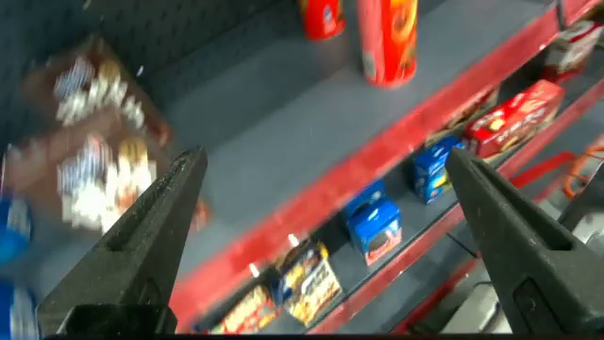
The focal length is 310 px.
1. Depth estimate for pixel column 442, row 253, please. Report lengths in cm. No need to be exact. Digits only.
101
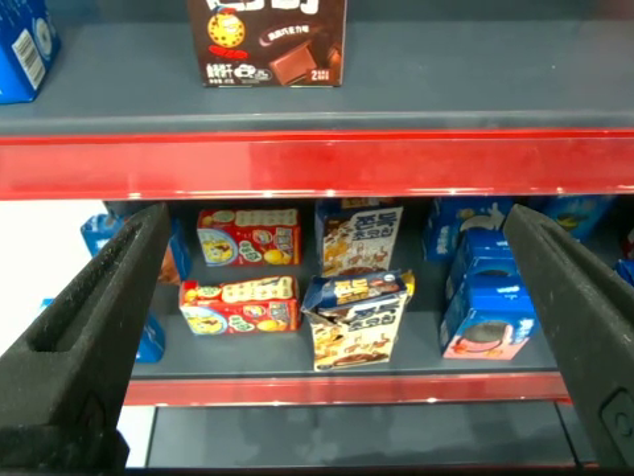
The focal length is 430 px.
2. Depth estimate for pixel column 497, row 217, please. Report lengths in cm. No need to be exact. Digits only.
61
